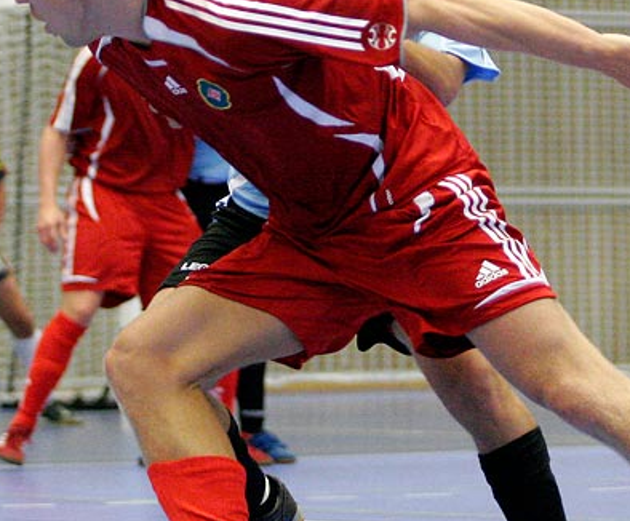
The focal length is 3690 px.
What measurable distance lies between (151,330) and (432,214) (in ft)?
1.94

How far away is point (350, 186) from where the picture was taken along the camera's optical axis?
694 centimetres

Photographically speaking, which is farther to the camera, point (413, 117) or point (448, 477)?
point (448, 477)

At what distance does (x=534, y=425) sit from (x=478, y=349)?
2.23 feet

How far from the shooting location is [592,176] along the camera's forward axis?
32.8 m

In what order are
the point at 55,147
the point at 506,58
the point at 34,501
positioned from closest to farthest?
the point at 34,501 → the point at 55,147 → the point at 506,58

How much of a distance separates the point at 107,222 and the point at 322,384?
535 inches

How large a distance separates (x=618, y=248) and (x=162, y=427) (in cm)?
2583

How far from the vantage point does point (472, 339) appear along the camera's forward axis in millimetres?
6818

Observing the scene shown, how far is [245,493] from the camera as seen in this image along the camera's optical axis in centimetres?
758

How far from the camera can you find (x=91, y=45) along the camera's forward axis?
6859mm

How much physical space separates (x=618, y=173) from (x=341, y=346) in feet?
84.5

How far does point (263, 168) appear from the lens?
6917 mm

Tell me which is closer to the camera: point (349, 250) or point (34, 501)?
point (349, 250)

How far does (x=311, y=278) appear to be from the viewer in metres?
7.09

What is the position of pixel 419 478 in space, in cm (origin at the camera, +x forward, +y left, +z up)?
(1445, -41, -86)

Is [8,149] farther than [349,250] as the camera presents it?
Yes

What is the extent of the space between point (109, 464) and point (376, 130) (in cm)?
898

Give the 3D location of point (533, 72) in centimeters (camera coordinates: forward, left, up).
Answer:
(3251, -193, 166)

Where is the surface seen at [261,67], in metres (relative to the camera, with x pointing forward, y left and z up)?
(6.47, 0.09, 0.34)

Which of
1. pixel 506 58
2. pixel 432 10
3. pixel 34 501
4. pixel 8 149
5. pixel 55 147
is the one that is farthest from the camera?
pixel 506 58

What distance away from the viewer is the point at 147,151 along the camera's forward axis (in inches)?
628

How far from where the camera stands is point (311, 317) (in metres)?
7.12
